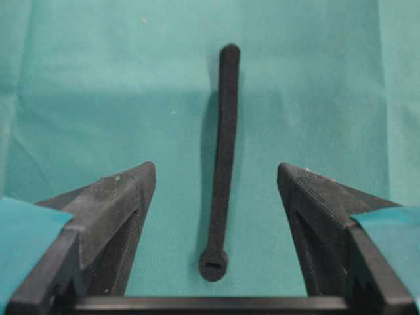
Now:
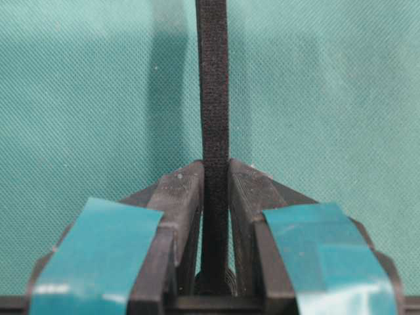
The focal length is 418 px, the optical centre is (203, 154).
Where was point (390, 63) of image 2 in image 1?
[331, 109]
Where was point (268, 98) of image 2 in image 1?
[248, 132]
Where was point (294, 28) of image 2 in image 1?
[265, 86]
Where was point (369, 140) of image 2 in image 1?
[318, 160]
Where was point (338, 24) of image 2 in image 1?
[294, 83]
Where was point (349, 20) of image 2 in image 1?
[302, 81]
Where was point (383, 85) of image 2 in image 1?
[327, 123]
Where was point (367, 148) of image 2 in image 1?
[317, 165]
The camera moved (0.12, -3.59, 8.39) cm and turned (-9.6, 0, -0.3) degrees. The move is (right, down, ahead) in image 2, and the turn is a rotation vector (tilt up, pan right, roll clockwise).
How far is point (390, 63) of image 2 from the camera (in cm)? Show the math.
Same point in image 1: (331, 109)
Lens distortion: small
Without the rotation = (331, 109) rotated by (9.6, 0, 0.3) degrees = (336, 37)
Disparity in x = 336 - 390 = -54 px
Pixels from centre = 336 - 203 = 133 px
Depth = (focal length * move right - pixels from centre * move ahead) / disparity = (418 * 0.12 - 133 * 8.39) / (-54) = (50.16 - 1115.87) / (-54) = -1065.71 / (-54) = 19.7 cm
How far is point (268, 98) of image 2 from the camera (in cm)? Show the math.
Same point in image 1: (248, 132)
Lens distortion: small
Without the rotation = (248, 132) rotated by (9.6, 0, 0.3) degrees = (249, 61)
Disparity in y = 61 - 98 = -37 px
Pixels from centre = 61 - 154 = -93 px
Depth = (focal length * move down - pixels from centre * move ahead) / disparity = (418 * (-3.59) - (-93) * 8.39) / (-37) = (-1500.62 - (-780.27)) / (-37) = -720.35 / (-37) = 19.5 cm
